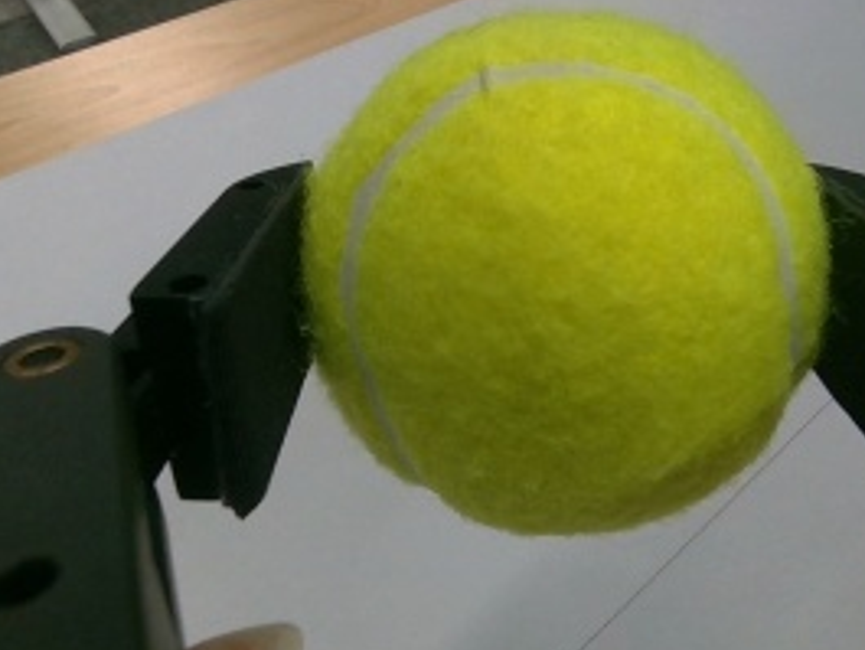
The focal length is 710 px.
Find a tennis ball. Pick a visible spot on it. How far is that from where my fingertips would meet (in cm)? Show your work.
Where the fingertips would meet: at (540, 243), depth ≈ 10.8 cm
Tennis ball: at (563, 233), depth ≈ 7.7 cm
Forward = object depth - fingertip depth = 7.7 - 10.8 = -3.1 cm
Right of the fingertips ≈ 0.1 cm
Down from the fingertips ≈ 0.0 cm
Straight-line distance = √(forward² + right² + down²) = √((-3.1)² + 0.1² + 0.0²) = 3.1 cm
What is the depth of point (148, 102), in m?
0.38
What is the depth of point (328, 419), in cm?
26.2
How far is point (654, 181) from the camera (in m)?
0.08
